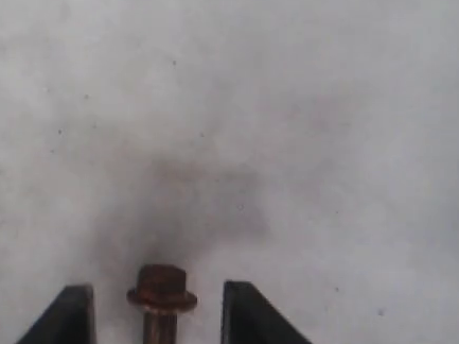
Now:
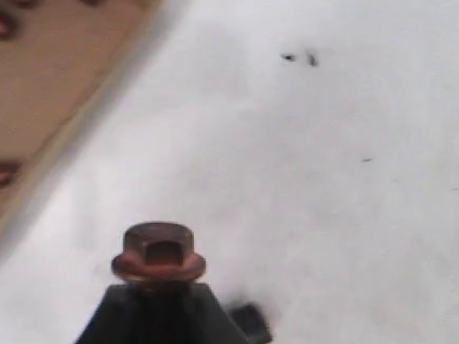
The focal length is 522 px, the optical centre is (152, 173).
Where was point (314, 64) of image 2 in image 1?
out of view
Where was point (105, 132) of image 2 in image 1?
out of view
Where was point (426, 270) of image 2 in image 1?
[139, 93]
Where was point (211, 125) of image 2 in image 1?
out of view
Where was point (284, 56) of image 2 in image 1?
out of view
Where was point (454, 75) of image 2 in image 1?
out of view
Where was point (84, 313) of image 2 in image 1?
out of view
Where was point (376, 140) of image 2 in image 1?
out of view
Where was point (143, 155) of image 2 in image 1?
out of view
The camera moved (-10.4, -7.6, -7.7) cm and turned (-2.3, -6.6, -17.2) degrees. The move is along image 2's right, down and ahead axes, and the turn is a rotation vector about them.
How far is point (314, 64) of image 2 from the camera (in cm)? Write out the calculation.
In image 1: out of view, so can't triangulate
Estimated depth: about 23.4 cm
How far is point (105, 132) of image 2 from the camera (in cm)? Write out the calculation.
In image 1: out of view, so can't triangulate
Estimated depth: about 23.0 cm
